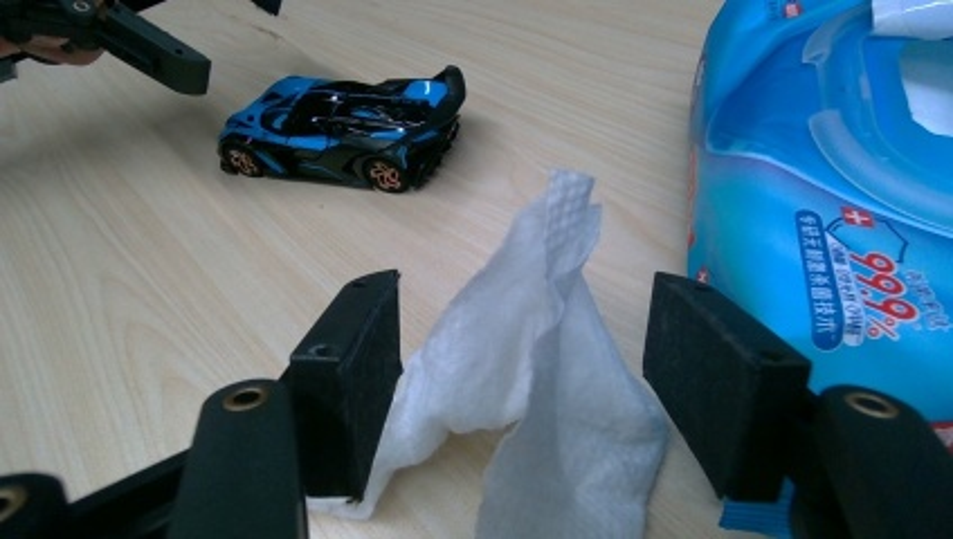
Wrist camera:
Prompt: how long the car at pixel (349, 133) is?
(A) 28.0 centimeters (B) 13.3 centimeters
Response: B

